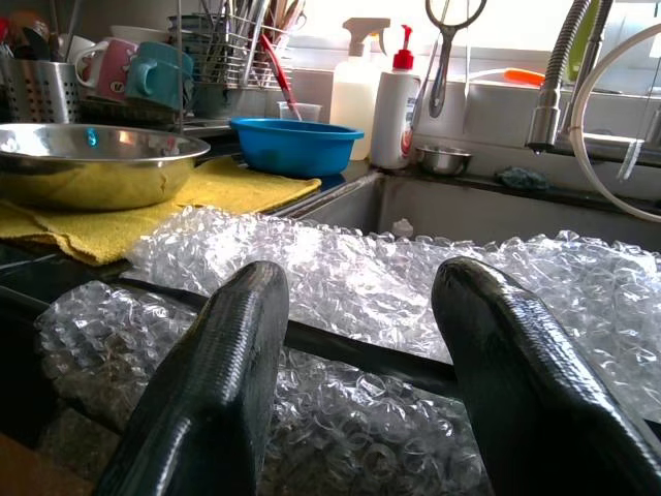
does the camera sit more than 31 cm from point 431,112 yes
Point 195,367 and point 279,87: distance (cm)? 62.5 cm
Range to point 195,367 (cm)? 6.1 cm
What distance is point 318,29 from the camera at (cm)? 65.4 cm
